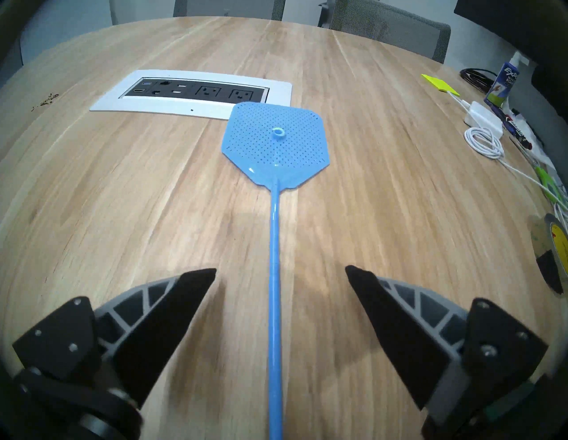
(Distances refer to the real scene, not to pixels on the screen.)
Measured point to point, the spot at pixel (x=210, y=61) and the spot at pixel (x=253, y=257) are 352 mm apart.
The spot at pixel (x=415, y=215) and the spot at pixel (x=354, y=145) differ in depth, and the closer of them is the spot at pixel (x=415, y=215).
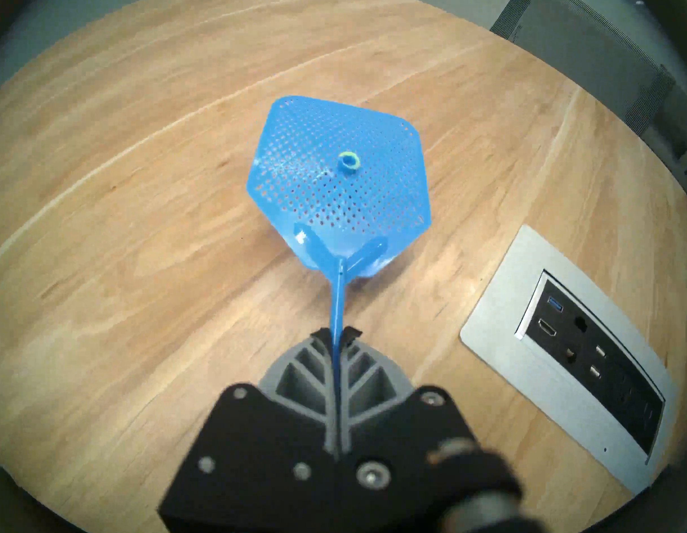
Measured point to point, the spot at pixel (x=170, y=456) and the spot at pixel (x=186, y=233) are 125 mm apart.
The spot at pixel (x=280, y=12) and the spot at pixel (x=222, y=273) differ in depth, and the closer of them is the spot at pixel (x=222, y=273).
